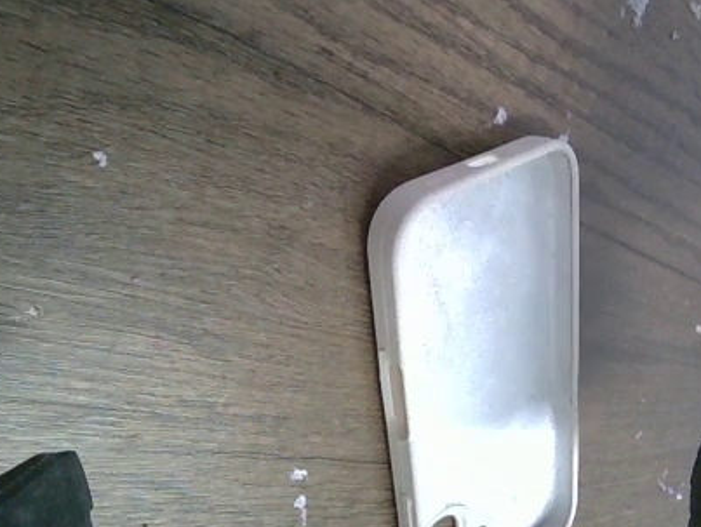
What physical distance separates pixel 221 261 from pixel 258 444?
1.83 inches

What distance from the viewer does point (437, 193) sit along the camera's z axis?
0.162m

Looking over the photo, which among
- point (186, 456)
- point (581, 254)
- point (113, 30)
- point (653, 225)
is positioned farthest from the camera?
point (653, 225)

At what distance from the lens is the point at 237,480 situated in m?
0.161

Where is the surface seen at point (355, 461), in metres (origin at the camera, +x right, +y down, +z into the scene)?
(0.002, 0.053, 0.185)

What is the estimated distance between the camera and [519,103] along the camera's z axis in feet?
0.632

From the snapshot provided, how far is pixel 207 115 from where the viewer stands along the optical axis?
13.4cm

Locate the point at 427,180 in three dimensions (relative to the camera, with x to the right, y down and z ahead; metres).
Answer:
(0.019, -0.021, 0.167)

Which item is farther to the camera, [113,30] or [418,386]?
[418,386]

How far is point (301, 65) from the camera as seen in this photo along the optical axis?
0.474 ft

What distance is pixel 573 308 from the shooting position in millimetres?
222

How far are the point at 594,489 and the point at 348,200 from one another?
7.53 inches

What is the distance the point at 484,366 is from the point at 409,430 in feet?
0.117

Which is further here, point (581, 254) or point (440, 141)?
point (581, 254)

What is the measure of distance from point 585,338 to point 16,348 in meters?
0.191

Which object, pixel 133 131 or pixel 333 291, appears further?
pixel 333 291

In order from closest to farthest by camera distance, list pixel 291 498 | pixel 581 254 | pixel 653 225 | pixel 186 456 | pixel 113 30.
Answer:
pixel 113 30
pixel 186 456
pixel 291 498
pixel 581 254
pixel 653 225

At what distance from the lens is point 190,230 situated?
13.8 cm

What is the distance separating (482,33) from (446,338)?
0.083 m

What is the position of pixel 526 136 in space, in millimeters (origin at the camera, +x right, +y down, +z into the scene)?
(52, -38, 198)

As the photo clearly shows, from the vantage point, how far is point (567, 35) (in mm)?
199

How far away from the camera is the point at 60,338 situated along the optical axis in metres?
0.127
